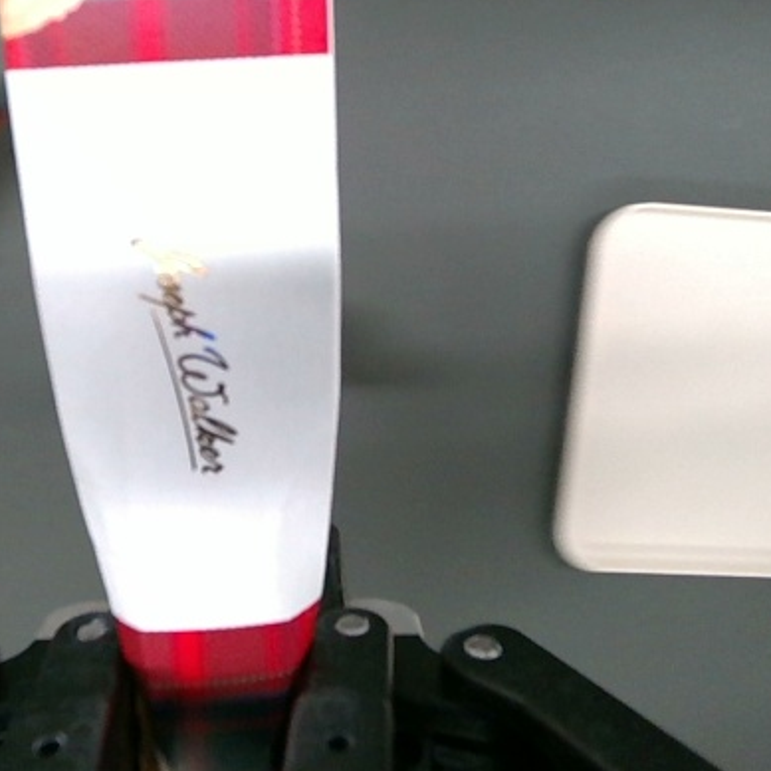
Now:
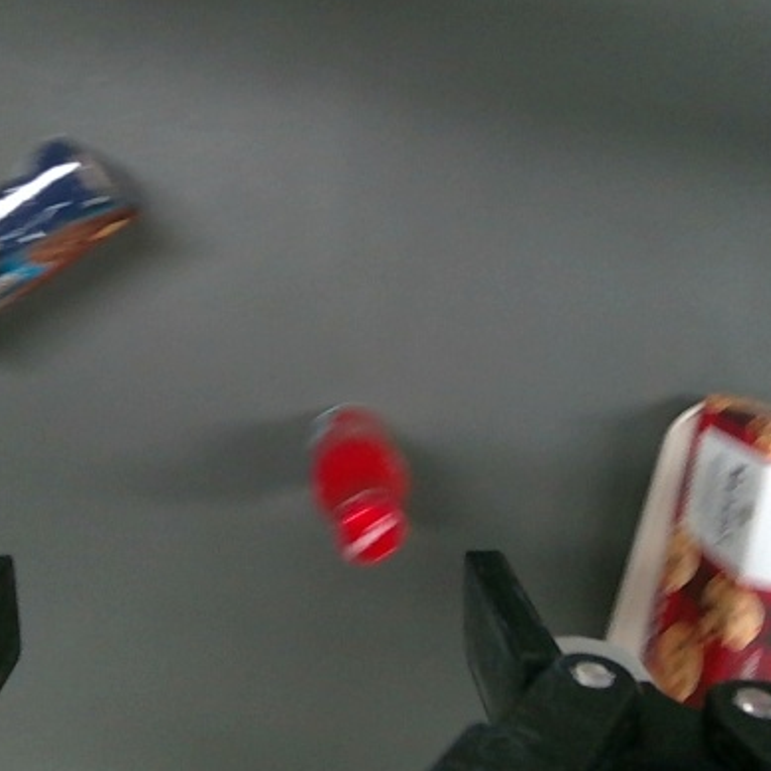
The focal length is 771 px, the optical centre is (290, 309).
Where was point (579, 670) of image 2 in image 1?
on the gripper
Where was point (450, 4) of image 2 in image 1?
out of view
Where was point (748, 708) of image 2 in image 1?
on the gripper
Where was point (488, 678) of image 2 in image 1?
on the gripper
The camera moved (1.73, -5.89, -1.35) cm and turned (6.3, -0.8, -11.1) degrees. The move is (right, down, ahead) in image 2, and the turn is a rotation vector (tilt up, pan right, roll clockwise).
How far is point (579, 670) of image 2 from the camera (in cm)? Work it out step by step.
Same point in image 1: it moves with the camera, so can't triangulate
Estimated depth ≈ 10.4 cm
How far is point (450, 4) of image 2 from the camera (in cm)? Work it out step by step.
Same point in image 1: out of view, so can't triangulate
Estimated depth ≈ 53.2 cm
